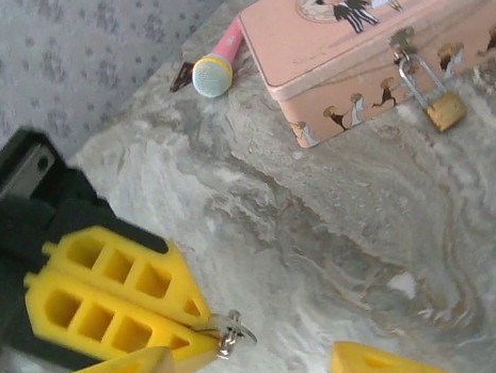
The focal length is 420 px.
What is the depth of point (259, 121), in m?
0.495
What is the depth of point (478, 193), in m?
0.328
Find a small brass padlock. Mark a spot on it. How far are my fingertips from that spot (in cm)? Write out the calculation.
Where the fingertips would meet: pixel (252, 364), depth ≈ 9.3 cm
Small brass padlock: pixel (446, 110), depth ≈ 36.4 cm
Ahead = object depth - fingertip depth = 36.4 - 9.3 = 27.1 cm
Right of the fingertips ≈ 17.3 cm
Down from the fingertips ≈ -12.0 cm
Straight-line distance = sqrt(ahead^2 + right^2 + down^2) = sqrt(27.1^2 + 17.3^2 + (-12.0)^2) = 34.3 cm
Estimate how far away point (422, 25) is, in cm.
35.4
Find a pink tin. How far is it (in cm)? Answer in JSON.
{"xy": [328, 37], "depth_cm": 38.4}
